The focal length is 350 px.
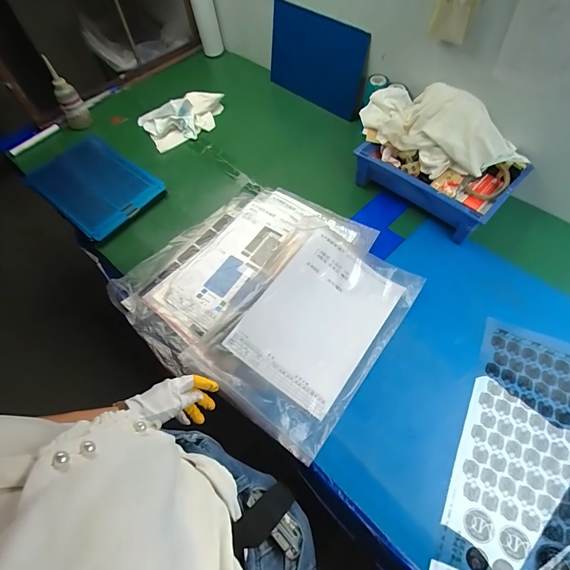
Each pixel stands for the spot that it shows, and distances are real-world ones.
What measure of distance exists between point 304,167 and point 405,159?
38.1cm

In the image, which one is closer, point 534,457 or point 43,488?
point 43,488

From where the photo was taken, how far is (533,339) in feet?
2.065

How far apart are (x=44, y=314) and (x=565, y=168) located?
219.3cm

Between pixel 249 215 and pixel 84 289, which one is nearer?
pixel 249 215

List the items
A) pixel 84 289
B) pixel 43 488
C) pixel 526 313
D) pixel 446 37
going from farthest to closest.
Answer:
pixel 84 289
pixel 446 37
pixel 526 313
pixel 43 488

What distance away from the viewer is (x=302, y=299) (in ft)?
2.168

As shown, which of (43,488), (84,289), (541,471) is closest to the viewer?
(43,488)

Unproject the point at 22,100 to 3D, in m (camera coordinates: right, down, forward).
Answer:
(-0.640, -0.451, 0.861)

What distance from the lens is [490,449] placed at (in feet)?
1.775

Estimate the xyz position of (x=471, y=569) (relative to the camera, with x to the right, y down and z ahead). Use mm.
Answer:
(246, 374, 465)

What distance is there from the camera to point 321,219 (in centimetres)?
75.3

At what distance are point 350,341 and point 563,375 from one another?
35.7 centimetres

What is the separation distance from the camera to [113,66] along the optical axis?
1.037 m

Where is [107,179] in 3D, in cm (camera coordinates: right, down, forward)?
(-42.1, -24.9, 83.7)

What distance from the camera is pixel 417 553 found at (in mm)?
478

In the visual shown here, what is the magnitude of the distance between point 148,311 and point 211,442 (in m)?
0.313

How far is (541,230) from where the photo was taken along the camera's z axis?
744 mm

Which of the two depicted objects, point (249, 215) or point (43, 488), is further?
point (249, 215)

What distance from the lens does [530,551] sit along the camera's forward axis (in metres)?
0.468

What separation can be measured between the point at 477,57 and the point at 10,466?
0.947 metres

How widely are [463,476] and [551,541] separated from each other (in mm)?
121

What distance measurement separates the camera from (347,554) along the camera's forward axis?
0.619 metres
